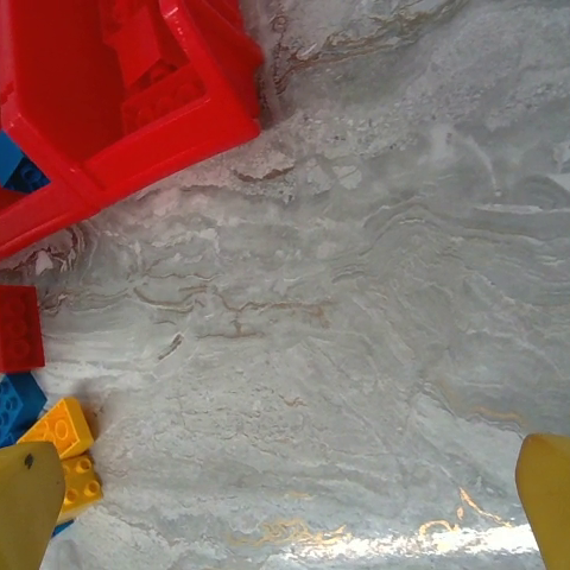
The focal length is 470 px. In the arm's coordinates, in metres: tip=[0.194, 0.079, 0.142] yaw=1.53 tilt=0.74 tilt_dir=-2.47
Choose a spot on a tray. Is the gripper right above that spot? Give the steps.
Tray: at (82, 107)
Where the gripper would land: (442, 387)
Gap right in the image ≈ -0.193 m
Gap up in the image ≈ 0.164 m
Image right, in the arm's axes = (cos(yaw), sin(yaw)) = (cos(1.53), sin(1.53)) = (0.041, 0.999)
Image up, in the arm's axes = (-sin(yaw), cos(yaw)) = (-0.999, 0.041)
Move = gap right × image right + gap up × image up = -0.193 × (0.041, 0.999) + 0.164 × (-0.999, 0.041) = (-0.172, -0.186) m
New position = tip + move = (0.194, 0.079) + (-0.172, -0.186) = (0.022, -0.107) m
Distance to move = √((-0.172)² + (-0.186)²) = 0.253 m
Lined up (within 0.02 m)? 0.253 ≥ 0.02, so no
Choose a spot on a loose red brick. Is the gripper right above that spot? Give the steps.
Loose red brick: at (11, 329)
Where the gripper would land: (442, 387)
Gap right in the image ≈ -0.297 m
Gap up in the image ≈ 0.031 m
Image right, in the arm's axes = (cos(yaw), sin(yaw)) = (cos(1.53), sin(1.53)) = (0.041, 0.999)
Image up, in the arm's axes = (-sin(yaw), cos(yaw)) = (-0.999, 0.041)
Move = gap right × image right + gap up × image up = -0.297 × (0.041, 0.999) + 0.031 × (-0.999, 0.041) = (-0.043, -0.295) m
New position = tip + move = (0.194, 0.079) + (-0.043, -0.295) = (0.151, -0.216) m
Distance to move = √((-0.043)² + (-0.295)²) = 0.298 m
Lined up (within 0.02 m)? 0.298 ≥ 0.02, so no
